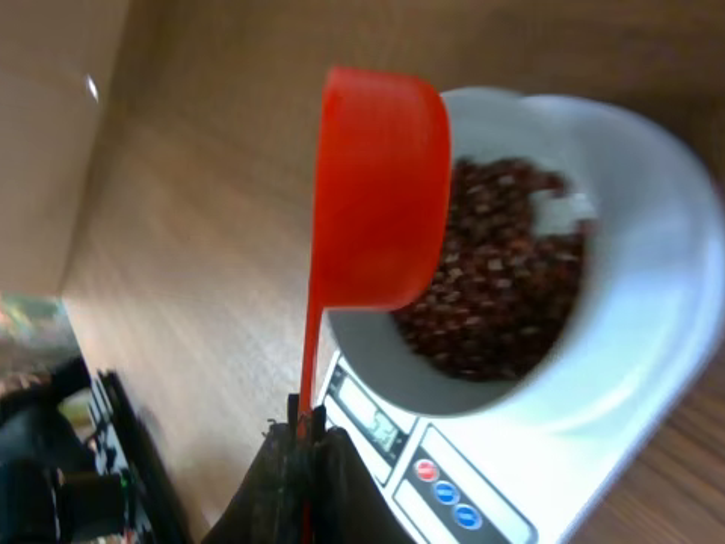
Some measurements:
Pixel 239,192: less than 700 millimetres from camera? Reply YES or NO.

YES.

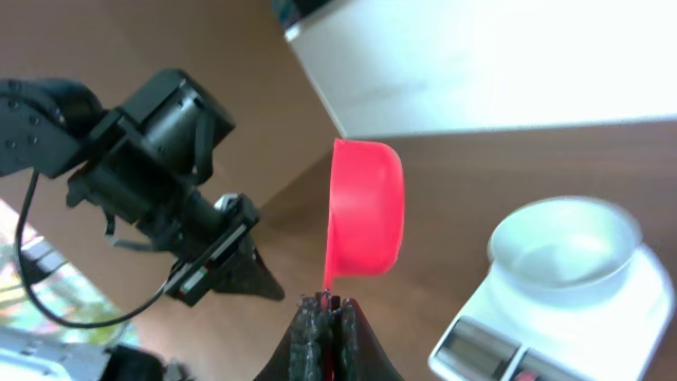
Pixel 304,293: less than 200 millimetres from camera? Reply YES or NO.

NO.

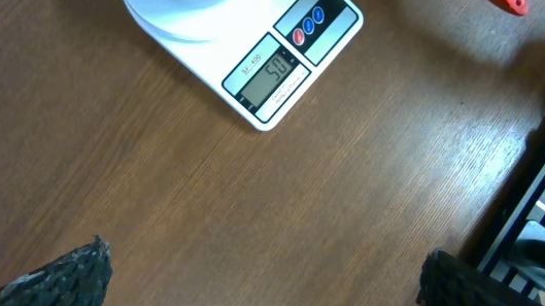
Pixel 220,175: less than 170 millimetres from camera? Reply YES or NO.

NO.

